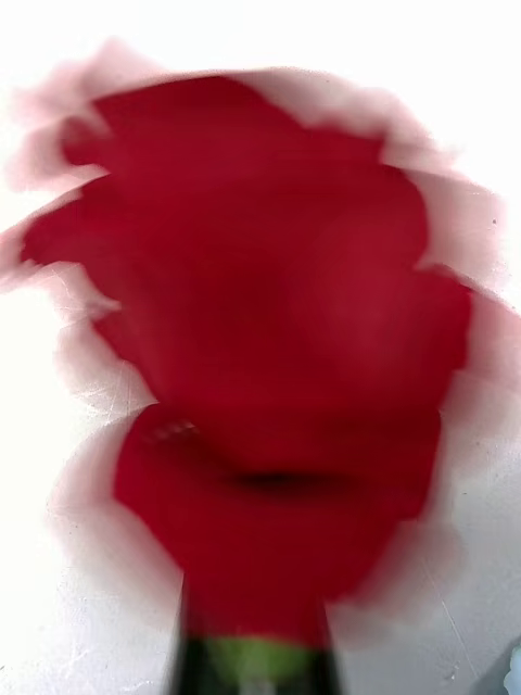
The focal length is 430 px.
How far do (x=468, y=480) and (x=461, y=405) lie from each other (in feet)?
0.06

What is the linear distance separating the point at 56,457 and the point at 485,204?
13.2 cm

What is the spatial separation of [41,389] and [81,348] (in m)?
0.02

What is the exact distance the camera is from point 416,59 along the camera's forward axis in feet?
0.39

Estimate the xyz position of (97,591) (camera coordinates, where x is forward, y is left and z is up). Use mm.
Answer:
(107, 41, -62)

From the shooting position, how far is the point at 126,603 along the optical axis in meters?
0.11

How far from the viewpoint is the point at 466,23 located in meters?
0.12

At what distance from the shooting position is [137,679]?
105mm

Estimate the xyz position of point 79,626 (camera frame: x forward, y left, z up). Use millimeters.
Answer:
(106, 45, -70)

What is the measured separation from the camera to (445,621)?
104 mm

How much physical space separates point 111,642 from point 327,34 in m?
0.17

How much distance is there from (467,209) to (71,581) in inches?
5.58

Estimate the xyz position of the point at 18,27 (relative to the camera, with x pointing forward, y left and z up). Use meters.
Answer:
(0.124, 0.070, 0.094)

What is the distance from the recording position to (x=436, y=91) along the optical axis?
0.12 m

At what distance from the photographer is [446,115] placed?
0.12 metres

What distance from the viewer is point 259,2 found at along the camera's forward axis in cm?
12.3

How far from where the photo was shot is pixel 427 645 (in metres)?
0.10

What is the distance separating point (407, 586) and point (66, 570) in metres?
0.09
